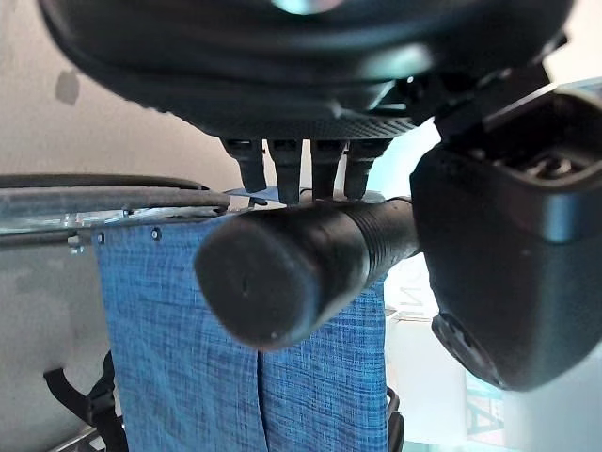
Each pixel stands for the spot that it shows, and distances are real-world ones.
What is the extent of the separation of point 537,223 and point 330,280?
0.04 metres

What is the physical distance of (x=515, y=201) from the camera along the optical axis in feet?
0.16

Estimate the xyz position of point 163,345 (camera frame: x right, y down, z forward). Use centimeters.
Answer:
(-15.5, 11.0, 29.1)

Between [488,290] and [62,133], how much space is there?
875 mm

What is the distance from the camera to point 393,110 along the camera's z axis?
0.07 m

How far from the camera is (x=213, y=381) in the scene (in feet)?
0.83

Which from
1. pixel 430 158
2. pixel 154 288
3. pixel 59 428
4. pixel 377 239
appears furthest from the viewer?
pixel 59 428

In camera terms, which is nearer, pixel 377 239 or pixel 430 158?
pixel 430 158

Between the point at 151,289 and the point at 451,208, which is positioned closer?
the point at 451,208

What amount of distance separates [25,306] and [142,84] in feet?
2.58

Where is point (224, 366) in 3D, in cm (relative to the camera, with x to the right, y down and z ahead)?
(-7.9, 11.2, 24.6)

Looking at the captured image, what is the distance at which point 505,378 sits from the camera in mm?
69

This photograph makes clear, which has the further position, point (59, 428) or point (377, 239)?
point (59, 428)

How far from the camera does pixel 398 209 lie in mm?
129

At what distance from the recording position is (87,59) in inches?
1.74

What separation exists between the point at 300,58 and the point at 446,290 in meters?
0.06

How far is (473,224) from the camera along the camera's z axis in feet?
0.19

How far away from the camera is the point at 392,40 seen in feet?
0.14

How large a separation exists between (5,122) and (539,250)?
0.85m

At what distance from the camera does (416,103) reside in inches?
2.43

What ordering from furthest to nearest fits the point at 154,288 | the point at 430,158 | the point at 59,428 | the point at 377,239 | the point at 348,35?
the point at 59,428 → the point at 154,288 → the point at 377,239 → the point at 430,158 → the point at 348,35

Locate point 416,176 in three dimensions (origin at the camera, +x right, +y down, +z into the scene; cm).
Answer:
(2.4, -1.5, 7.0)
